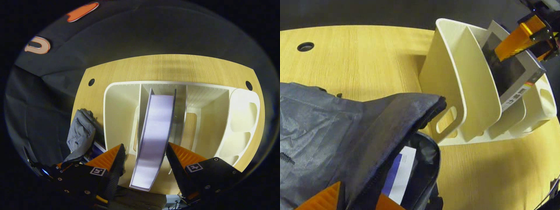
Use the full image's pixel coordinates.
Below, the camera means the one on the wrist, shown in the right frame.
Input: Between point column 335, row 35 and the schoolbag at column 306, row 145, how far is it? Answer in millimetres. Answer in a sentence.
Output: distance from the schoolbag at column 306, row 145 to point column 335, row 35 is roughly 448 mm
Input: For this image, determine the depth of the bench at column 356, row 53. Answer in millimetres. Answer in a sentence.
Output: The distance between the lens and the bench at column 356, row 53 is 470 mm.
Input: Depth estimate for the schoolbag at column 306, row 145, please. Answer in millimetres. Answer in a sentence.
Output: Relative to the camera, the schoolbag at column 306, row 145 sits at a depth of 244 mm.
Input: Compute the depth of point column 446, row 50 in camera coordinates. Answer in millimetres. Answer in a sentence.
Output: The camera is separated from point column 446, row 50 by 316 mm.
Input: Check whether point column 397, row 46 lies at a greater depth than point column 472, row 104. (yes/no)
Output: Yes
Input: Tell me the distance from the viewpoint to point column 285, row 117. Answer in millimetres. Answer in a sentence.
Output: The distance between the camera and point column 285, row 117 comes out to 256 mm.
Input: the depth at point column 335, row 35? Answer in millimetres. Answer in a sentence.
Output: From the viewpoint of this photo, point column 335, row 35 is 499 mm away.
Input: Compute the norm of the vector from the bench at column 356, row 53 to point column 285, row 117. Answer in millimetres. Answer in a sentence.
Output: A straight line from the bench at column 356, row 53 to point column 285, row 117 would be 304 mm long.
